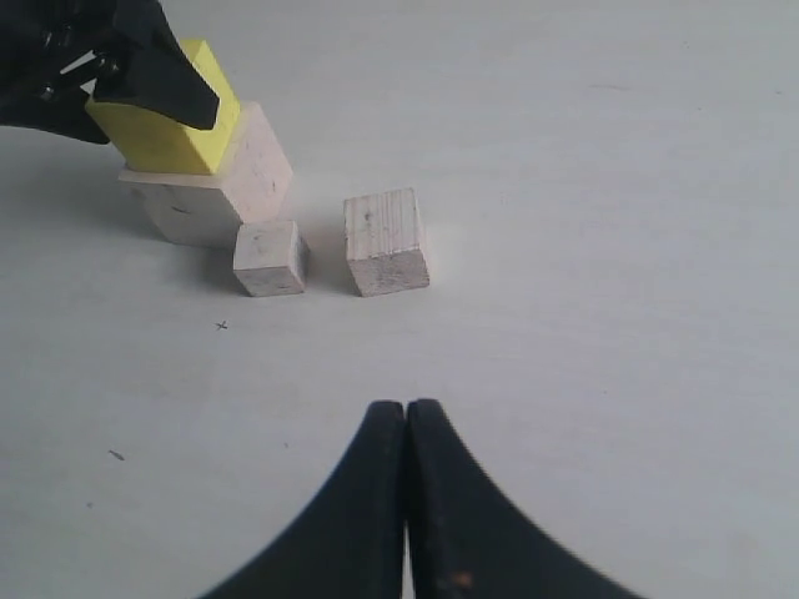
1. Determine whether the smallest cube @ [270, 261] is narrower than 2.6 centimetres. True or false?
false
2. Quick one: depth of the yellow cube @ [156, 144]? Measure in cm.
39.0 centimetres
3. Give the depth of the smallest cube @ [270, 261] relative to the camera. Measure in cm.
41.4 centimetres
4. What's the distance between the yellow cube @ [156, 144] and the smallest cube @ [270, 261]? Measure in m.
0.102 metres
